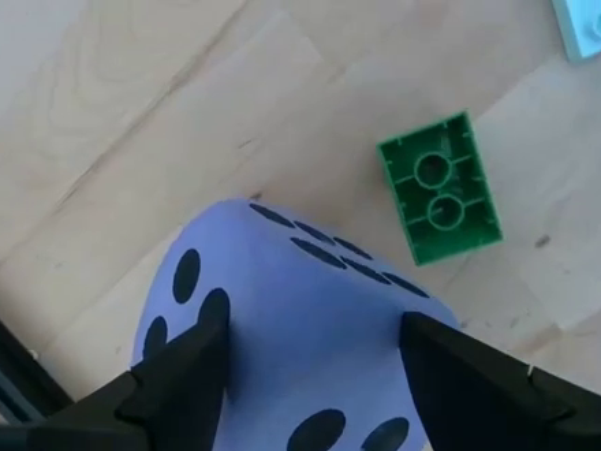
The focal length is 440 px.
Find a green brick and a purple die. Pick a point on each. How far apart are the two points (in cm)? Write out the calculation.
Green brick: pixel (440, 187), depth ≈ 15.6 cm
Purple die: pixel (287, 347), depth ≈ 9.7 cm
Offset in the image plane ≈ 7.1 cm
Depth offset = 15.6 - 9.7 = 5.9 cm
Total distance = √(offset in the image plane² + depth offset²) = √(7.1² + 5.9²) = 9.2 cm
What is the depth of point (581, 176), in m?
0.166
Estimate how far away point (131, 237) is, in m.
0.205
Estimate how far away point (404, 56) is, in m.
0.164
